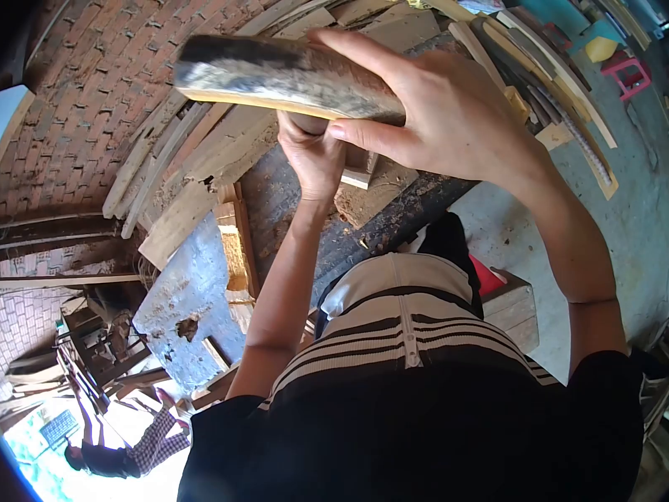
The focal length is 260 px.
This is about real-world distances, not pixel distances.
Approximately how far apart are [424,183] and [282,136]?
1.403ft

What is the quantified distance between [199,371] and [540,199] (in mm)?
1030

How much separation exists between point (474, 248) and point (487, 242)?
0.083 m

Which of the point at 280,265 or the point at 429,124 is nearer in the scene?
the point at 429,124

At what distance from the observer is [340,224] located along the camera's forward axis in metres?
0.619

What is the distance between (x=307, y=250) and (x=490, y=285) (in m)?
0.788

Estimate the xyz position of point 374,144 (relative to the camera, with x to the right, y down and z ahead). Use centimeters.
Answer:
(2.4, -6.6, 15.0)

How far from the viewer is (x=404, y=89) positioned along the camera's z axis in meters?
0.122

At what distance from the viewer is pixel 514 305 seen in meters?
0.688

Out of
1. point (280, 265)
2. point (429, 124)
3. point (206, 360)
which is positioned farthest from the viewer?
point (206, 360)

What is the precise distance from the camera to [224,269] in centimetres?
69.1

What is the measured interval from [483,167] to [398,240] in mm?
485

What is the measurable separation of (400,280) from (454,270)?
0.356ft

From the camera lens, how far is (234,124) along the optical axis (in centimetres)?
83.6

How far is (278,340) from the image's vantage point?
0.310 m

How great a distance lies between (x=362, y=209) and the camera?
460 millimetres

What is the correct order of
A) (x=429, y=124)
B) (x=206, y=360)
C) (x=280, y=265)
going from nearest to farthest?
(x=429, y=124) < (x=280, y=265) < (x=206, y=360)

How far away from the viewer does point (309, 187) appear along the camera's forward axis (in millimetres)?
275

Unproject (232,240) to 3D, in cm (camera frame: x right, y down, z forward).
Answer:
(-27.5, -2.8, 65.5)

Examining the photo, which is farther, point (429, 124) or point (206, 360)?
point (206, 360)

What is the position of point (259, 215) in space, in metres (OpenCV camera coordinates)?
(-0.196, -0.092, 0.649)

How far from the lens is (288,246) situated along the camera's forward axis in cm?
30.0
